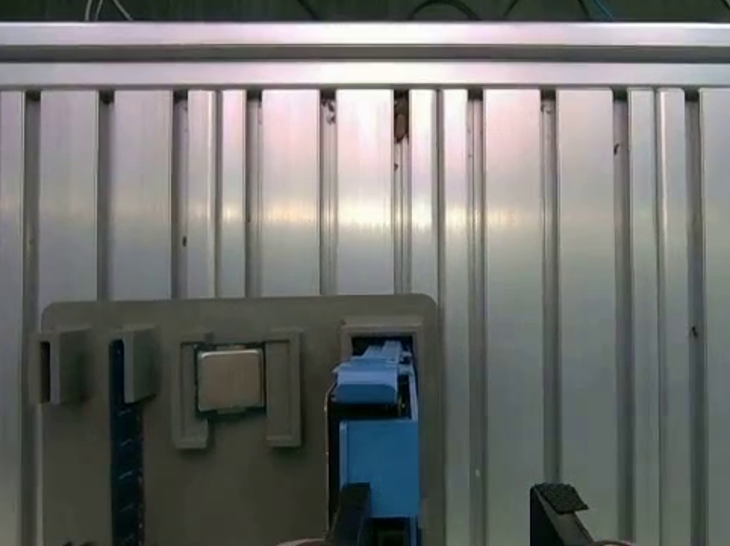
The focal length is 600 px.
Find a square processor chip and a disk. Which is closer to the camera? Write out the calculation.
Square processor chip: at (232, 378), depth ≈ 30.3 cm
Disk: at (380, 430), depth ≈ 16.2 cm
Depths: 16.2 < 30.3
Answer: disk
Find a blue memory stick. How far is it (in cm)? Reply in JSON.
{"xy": [124, 437], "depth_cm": 29.4}
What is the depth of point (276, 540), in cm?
31.1
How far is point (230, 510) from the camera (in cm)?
31.1
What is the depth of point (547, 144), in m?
0.333
